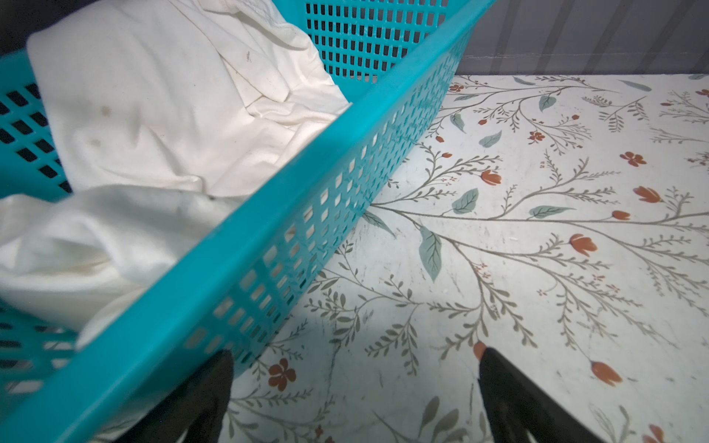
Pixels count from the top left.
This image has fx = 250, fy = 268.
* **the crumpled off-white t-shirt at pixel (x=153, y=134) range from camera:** 0.208 meters
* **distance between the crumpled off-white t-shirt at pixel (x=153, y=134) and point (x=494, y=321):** 0.284 meters
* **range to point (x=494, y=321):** 0.140 meters
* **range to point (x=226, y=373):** 0.090 meters
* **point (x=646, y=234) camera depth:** 0.163 meters
